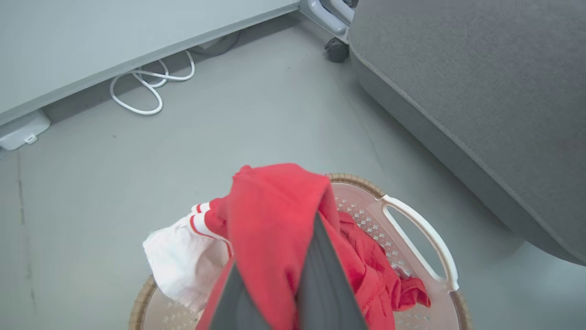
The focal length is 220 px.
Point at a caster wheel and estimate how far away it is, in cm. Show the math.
Position in the image: (336, 49)
Edge pixels: (336, 38), (336, 62)
Size in the image = 62 − 38 = 24 px
Real size ≈ 6.0 cm
Depth = focal length × real size / size in the image = 220 × 6.0 / 24 = 55.0 cm
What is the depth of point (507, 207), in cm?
33.7
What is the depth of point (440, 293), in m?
0.23
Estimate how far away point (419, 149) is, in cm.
49.0
